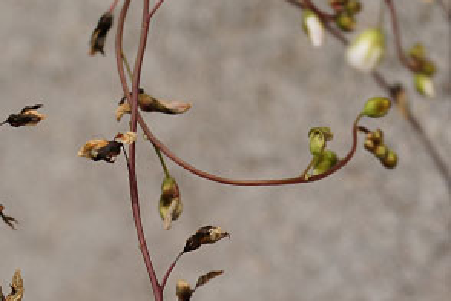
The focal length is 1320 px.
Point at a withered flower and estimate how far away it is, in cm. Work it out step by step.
Position in the image: (152, 106)
Edge pixels: (118, 105), (190, 106)
Apparent size = sqrt((190 - 118)**2 + (106 - 105)**2) = 72 px
True size ~ 1.2 cm
Distance from the camera = focal length * true size / apparent size = 1320 * 1.2 / 72 = 22.0 cm
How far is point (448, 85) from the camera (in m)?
0.302
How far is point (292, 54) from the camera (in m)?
0.343
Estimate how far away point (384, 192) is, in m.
0.332
